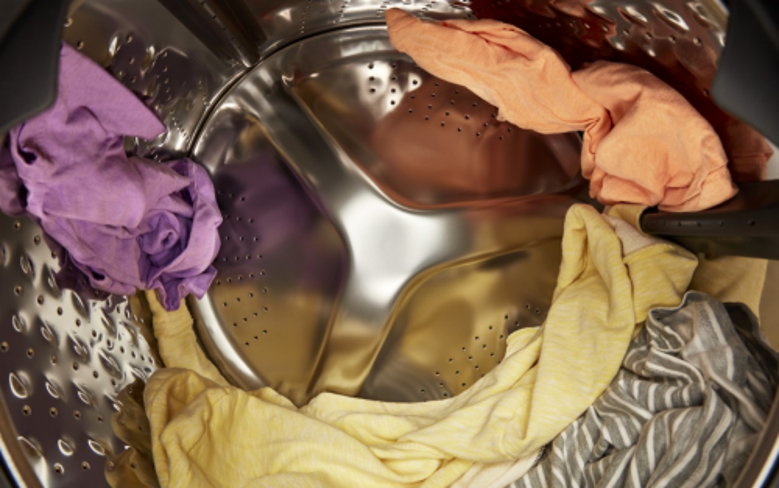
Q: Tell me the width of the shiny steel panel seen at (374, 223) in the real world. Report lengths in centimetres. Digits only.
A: 36.9
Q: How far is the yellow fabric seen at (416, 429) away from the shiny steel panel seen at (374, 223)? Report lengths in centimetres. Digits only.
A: 21.8
